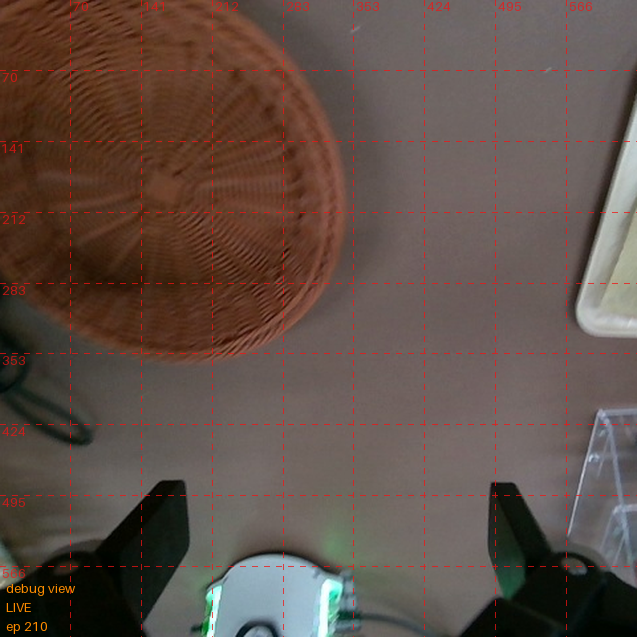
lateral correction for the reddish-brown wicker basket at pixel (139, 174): 0.181 m to the left
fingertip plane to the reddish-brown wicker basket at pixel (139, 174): 0.278 m
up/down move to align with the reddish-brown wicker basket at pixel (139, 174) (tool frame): 0.131 m up
